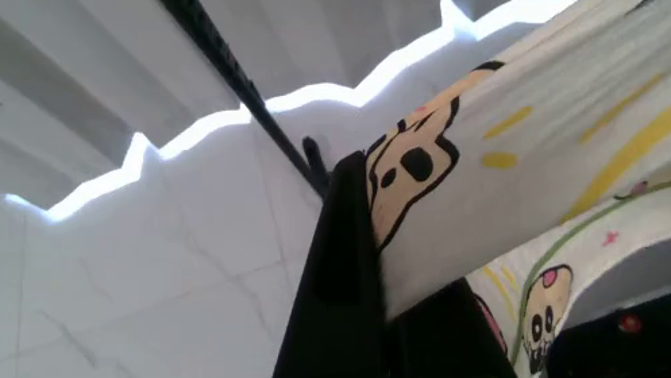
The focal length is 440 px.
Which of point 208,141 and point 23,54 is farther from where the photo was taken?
point 208,141

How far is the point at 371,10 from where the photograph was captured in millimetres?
1010

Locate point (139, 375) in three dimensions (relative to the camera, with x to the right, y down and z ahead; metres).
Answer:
(-0.456, 0.436, 1.021)

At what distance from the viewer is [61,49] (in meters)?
0.878

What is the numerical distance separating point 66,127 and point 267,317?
665 millimetres

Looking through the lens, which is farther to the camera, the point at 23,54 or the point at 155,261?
the point at 155,261

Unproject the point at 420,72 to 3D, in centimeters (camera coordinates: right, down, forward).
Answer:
(22.3, -30.6, 114.4)

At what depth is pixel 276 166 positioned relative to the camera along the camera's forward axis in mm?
1130

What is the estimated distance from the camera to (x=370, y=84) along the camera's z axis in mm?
1160

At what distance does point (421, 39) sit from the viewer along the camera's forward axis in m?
1.150

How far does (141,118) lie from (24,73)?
0.265 meters

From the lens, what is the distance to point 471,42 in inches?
44.94

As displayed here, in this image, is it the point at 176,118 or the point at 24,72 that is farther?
the point at 176,118

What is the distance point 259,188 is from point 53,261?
0.604 m

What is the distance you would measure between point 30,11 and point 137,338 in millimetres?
743

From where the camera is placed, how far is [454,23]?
1.149 meters

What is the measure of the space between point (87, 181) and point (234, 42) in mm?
587

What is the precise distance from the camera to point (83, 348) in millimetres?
1071

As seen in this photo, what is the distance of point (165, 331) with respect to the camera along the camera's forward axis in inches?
41.18

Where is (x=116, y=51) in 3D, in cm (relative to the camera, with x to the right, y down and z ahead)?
(-47.5, -29.8, 93.4)

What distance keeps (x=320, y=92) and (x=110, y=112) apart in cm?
53.4
